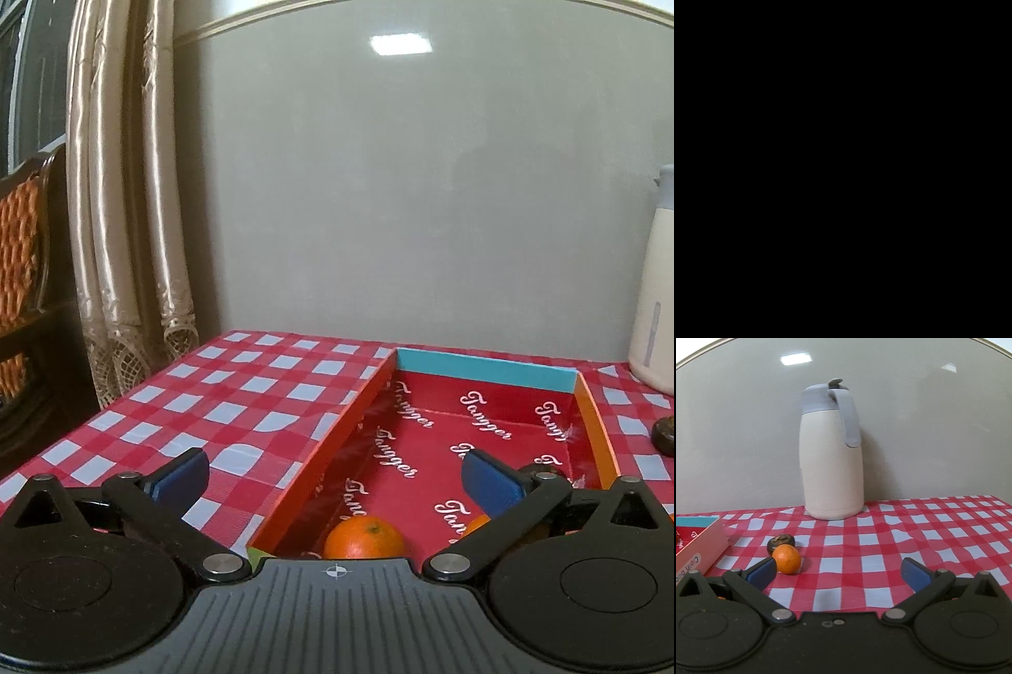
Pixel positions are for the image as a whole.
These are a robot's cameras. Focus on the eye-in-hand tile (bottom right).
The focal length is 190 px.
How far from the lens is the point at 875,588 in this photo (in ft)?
0.670

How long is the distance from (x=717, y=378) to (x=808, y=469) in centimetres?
43.1

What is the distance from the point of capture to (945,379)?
393mm

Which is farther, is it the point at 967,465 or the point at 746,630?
the point at 967,465

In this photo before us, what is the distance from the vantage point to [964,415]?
0.426 m

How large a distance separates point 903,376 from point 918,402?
0.264 feet

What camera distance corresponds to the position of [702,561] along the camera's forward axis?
22.1cm

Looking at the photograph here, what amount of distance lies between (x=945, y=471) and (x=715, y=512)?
66.1 centimetres

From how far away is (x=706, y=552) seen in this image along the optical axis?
233 mm

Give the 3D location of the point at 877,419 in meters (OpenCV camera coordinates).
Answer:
(0.083, -0.216, 0.439)

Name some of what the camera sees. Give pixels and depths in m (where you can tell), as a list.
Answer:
- dark brown fruit [781, 542]
- small orange [787, 559]: 0.222 m

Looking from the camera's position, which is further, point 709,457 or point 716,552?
point 709,457

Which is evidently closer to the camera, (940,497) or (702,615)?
(702,615)

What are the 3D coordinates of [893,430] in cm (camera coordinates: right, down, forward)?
(12.6, -19.2, 44.8)

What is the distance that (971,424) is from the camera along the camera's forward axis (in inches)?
17.07

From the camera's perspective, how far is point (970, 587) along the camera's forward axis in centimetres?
6.5

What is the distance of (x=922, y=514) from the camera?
0.378 meters

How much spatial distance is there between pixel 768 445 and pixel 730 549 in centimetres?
28.9
